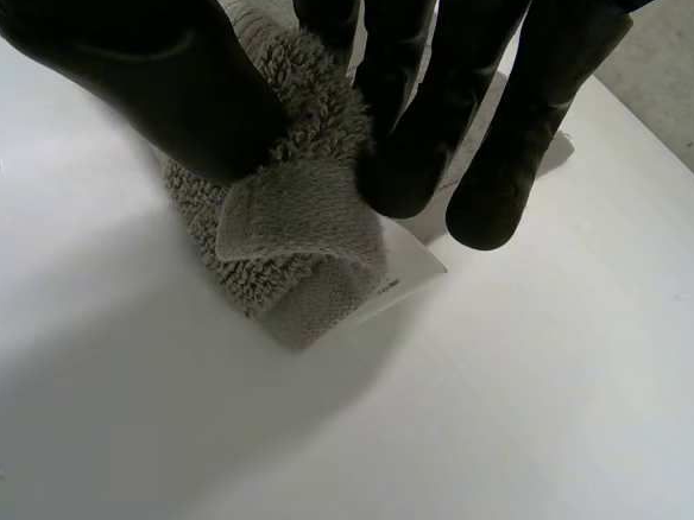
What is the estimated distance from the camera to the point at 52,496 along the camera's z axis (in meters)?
0.104

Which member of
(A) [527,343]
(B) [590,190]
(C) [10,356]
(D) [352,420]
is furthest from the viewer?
(B) [590,190]

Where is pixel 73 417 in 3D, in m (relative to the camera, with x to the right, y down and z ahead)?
(-0.068, 0.039, 0.114)

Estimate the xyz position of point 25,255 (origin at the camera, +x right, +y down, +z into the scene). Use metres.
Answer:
(-0.090, -0.001, 0.128)

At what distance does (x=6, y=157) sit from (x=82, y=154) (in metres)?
0.021

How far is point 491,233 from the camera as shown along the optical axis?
111 mm

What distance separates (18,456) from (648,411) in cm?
25.9

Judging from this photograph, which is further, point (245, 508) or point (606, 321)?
point (606, 321)

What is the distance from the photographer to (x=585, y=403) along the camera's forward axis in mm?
213

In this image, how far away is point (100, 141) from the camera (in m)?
0.159

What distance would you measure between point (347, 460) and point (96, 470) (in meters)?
0.069

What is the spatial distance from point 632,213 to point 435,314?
10.28 inches

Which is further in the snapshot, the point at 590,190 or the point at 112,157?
the point at 590,190

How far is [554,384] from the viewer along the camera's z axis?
8.23 inches

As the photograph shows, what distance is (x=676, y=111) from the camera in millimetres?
551

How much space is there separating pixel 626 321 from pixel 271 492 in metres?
0.230

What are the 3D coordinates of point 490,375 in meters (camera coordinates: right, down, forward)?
(0.058, 0.047, 0.191)

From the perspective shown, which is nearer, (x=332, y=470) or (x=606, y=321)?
(x=332, y=470)

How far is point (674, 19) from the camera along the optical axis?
20.56 inches

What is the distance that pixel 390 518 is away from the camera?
0.139 m

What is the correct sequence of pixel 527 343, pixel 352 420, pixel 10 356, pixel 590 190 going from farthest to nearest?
pixel 590 190 > pixel 527 343 > pixel 352 420 > pixel 10 356

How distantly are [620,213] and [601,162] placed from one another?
0.216 feet

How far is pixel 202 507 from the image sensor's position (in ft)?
0.384
